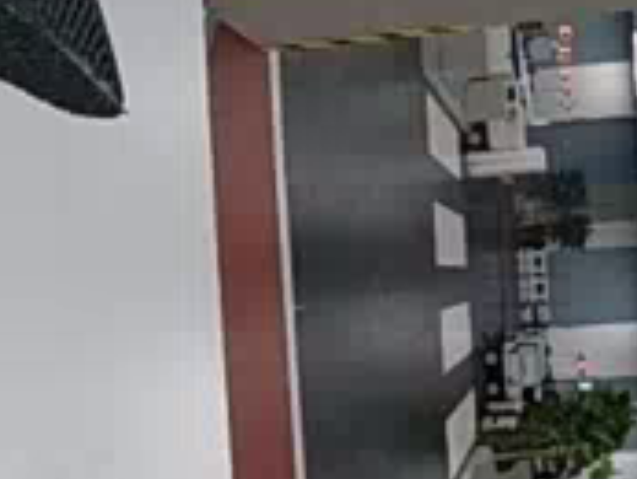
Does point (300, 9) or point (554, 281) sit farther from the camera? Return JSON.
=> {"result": "point (554, 281)"}
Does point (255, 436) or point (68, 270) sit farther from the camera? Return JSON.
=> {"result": "point (255, 436)"}
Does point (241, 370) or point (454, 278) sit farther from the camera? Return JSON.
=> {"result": "point (454, 278)"}
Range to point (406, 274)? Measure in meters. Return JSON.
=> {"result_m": 5.6}
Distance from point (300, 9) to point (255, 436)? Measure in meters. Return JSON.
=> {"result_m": 1.4}
